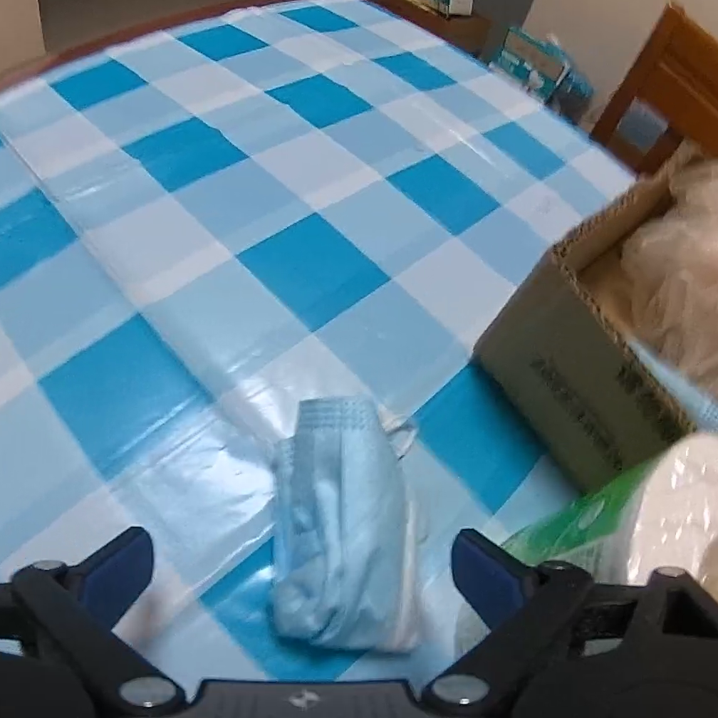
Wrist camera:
How wide does the blue face mask measure? No need to be exact. Use a full sentence.

The blue face mask is roughly 0.05m across.

The blue face mask is how far from the camera? No need to be exact. Use a full sentence.

In camera coordinates, the blue face mask has a depth of 0.16m.

